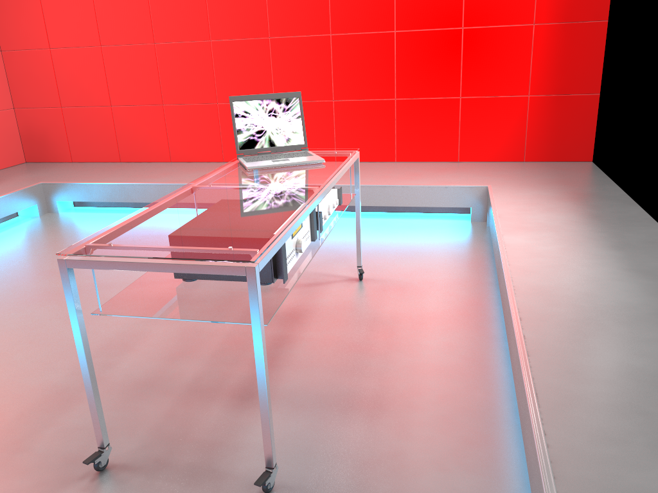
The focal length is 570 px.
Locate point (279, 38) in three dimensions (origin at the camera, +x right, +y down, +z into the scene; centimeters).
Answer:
(-39, -165, 452)

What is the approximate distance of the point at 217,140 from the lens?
4.91 metres

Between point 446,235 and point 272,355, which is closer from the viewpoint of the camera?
point 272,355

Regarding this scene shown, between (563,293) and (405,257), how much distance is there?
1.23 meters

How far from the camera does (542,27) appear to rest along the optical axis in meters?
4.10

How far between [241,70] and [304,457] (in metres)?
3.66

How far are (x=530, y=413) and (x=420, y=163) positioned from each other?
3.28 meters

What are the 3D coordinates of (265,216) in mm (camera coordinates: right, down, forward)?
(-193, -91, 1734)

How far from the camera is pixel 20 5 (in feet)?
16.0

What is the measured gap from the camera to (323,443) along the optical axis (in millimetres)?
1783

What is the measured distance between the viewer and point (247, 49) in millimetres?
4599

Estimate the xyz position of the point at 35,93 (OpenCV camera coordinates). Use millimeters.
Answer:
(-2643, -1381, 5135)

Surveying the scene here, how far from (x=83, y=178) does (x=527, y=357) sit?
393cm

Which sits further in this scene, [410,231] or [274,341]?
[410,231]

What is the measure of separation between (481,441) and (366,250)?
1.79m

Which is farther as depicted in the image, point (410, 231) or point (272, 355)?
point (410, 231)

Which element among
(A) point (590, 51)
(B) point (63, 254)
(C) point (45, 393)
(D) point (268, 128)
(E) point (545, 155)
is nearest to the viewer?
(B) point (63, 254)

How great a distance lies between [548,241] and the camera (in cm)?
270

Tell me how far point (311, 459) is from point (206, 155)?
146 inches

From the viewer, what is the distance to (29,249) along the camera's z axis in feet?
12.2

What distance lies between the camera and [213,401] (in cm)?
202

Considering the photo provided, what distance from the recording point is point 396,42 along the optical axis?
14.2 ft

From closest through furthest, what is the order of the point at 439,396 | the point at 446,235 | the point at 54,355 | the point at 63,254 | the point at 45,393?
the point at 63,254 → the point at 439,396 → the point at 45,393 → the point at 54,355 → the point at 446,235
